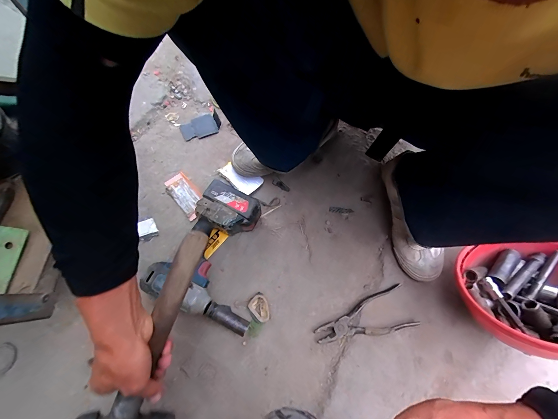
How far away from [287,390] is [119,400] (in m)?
0.261

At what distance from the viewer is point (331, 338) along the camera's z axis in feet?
1.553

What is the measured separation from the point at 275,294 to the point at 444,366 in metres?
0.331

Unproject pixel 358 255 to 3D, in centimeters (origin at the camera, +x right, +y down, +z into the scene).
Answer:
(17.0, 10.0, 54.6)

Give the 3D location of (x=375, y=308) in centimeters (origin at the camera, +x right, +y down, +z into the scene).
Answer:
(19.1, 19.5, 50.0)

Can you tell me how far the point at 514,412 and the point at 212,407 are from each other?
1.368 feet

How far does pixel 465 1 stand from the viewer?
0.162m

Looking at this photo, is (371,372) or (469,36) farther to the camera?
(371,372)

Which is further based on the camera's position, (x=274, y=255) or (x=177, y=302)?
(x=274, y=255)

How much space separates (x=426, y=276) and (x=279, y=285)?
287 millimetres

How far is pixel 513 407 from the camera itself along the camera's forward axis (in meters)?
0.191

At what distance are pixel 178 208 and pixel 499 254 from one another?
26.00 inches

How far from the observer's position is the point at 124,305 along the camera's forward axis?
27.5 centimetres

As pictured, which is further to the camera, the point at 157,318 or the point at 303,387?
the point at 303,387

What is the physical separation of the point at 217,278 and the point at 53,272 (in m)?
0.252

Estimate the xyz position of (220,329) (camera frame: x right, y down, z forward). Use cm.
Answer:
(-11.0, 22.5, 47.7)

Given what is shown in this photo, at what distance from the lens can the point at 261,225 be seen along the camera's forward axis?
0.544 metres

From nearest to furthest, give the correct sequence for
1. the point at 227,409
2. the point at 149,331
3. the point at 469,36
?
the point at 469,36 < the point at 149,331 < the point at 227,409

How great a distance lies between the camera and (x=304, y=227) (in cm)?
55.1

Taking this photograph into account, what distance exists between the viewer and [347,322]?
1.575 ft

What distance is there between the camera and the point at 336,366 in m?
0.465

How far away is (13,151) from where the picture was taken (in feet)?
1.304

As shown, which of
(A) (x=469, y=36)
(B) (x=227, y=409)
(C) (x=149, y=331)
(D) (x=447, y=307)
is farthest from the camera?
(D) (x=447, y=307)
